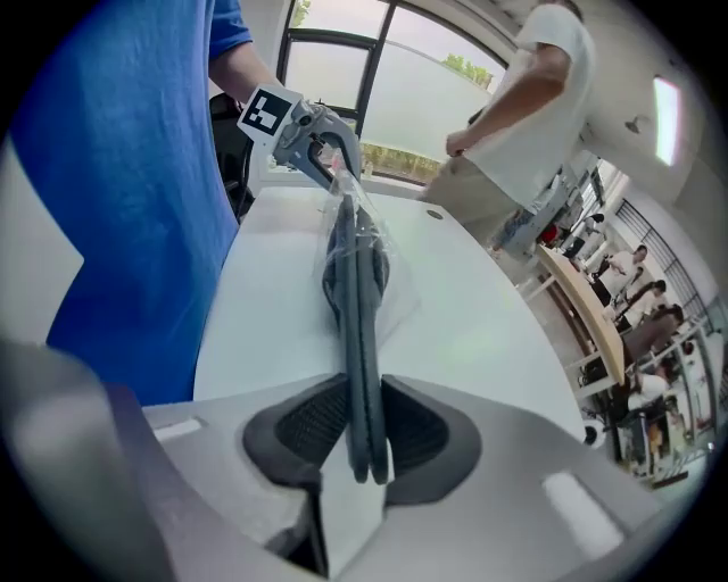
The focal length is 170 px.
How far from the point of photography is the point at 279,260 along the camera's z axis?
0.25m

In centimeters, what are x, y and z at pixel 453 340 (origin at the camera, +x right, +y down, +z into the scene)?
(12.7, 7.3, 22.7)

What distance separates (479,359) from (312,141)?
1.299ft

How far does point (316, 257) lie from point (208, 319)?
0.18 metres

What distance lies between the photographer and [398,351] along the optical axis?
0.657ft

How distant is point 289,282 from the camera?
22.6 centimetres

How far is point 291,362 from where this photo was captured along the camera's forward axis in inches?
6.49

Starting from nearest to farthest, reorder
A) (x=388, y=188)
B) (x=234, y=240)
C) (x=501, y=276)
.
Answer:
(x=234, y=240)
(x=501, y=276)
(x=388, y=188)

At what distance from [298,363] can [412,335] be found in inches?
5.65

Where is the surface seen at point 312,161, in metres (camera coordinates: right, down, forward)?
(-0.078, -0.186, 0.209)

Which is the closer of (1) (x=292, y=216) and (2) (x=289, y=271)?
(2) (x=289, y=271)

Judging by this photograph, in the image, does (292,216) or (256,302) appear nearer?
(256,302)

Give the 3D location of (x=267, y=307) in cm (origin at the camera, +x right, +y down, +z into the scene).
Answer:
(-12.2, 2.2, 19.6)

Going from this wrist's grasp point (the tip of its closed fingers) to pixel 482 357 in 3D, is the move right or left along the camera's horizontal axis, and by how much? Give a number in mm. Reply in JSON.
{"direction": "right", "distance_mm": 183}

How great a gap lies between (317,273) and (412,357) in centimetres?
17.4

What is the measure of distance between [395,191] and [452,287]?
2.14 metres

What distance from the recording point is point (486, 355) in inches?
8.73

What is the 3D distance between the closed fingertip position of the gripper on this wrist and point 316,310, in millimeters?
119

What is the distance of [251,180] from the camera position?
1548mm

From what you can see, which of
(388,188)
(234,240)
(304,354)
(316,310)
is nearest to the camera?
(304,354)

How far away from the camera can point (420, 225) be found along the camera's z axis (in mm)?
427

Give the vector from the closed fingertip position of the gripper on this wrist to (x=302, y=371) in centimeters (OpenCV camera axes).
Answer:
(-5.9, 3.1, 5.5)

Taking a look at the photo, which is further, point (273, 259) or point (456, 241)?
point (456, 241)

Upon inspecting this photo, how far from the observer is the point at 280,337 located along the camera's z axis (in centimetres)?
17.8

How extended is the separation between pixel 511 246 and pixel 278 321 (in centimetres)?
375.2

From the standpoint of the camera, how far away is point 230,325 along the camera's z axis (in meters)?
0.17

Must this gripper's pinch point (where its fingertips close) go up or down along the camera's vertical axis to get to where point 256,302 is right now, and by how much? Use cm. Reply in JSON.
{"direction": "up", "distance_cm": 3.6}
